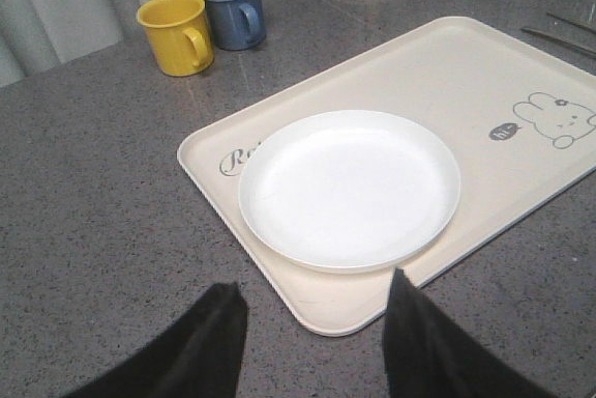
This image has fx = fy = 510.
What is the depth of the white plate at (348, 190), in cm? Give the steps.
True size ≈ 18.1 cm
Edges: (239, 191), (459, 191)
Size in the image = 459 - 239 = 220 px
Distance from the camera = focal length * true size / size in the image = 510 * 18.1 / 220 = 42.0 cm
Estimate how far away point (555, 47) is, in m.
0.557
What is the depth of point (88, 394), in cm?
7.2
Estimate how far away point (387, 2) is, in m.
0.668
